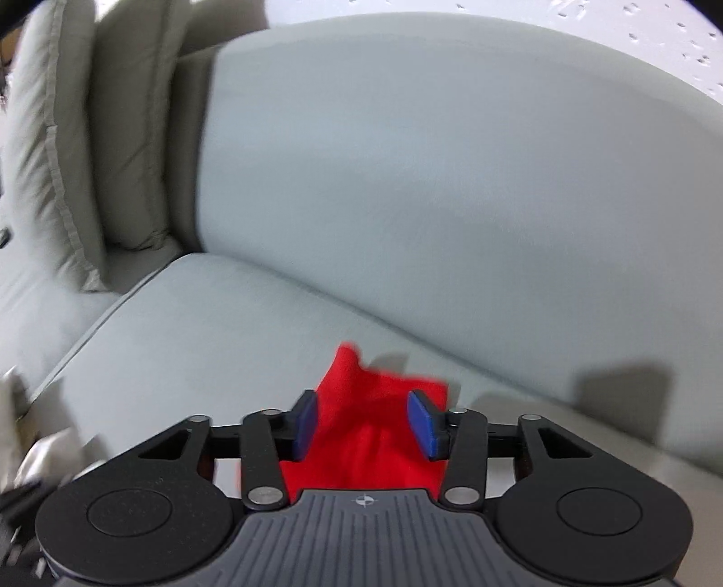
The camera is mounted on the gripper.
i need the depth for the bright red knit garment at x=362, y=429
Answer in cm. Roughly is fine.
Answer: 19 centimeters
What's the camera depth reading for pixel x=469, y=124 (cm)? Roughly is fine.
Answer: 20 centimeters
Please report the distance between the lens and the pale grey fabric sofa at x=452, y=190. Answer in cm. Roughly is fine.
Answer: 22 centimeters
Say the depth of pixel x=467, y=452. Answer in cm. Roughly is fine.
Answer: 7 centimeters
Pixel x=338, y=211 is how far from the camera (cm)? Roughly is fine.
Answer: 28 centimeters
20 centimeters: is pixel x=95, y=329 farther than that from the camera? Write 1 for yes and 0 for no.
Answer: 1
